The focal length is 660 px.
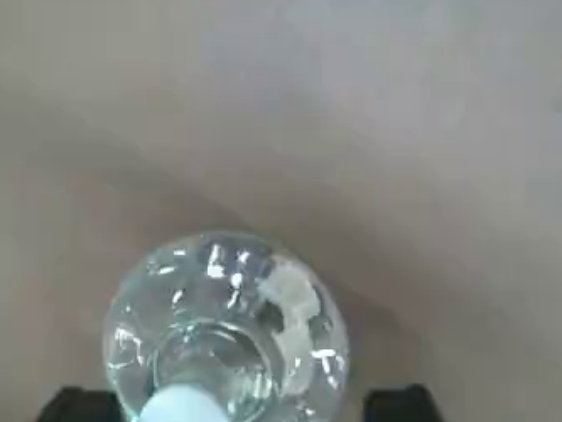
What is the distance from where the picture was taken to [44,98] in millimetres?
242

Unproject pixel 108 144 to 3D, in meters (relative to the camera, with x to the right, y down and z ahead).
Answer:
(-0.064, -0.025, 0.243)

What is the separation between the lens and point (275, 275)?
0.654ft

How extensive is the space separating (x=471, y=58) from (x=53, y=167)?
15.8cm

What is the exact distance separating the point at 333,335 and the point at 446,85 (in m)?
0.095

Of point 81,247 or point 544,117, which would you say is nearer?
point 544,117

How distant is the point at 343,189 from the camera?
0.236 m

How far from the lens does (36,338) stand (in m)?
0.257

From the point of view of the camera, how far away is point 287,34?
0.230 m

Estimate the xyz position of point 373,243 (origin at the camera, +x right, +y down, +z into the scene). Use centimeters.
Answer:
(3.4, 1.2, 23.8)

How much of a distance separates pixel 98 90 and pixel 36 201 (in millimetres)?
49

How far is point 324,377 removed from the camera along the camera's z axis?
0.669 feet

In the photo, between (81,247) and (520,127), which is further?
(81,247)

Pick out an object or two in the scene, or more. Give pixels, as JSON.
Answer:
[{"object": "small clear glass burner", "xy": [228, 340]}]

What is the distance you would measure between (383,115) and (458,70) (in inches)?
1.18

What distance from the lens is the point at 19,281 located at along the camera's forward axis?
0.254 meters

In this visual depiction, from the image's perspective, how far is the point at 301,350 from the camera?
19.8 centimetres
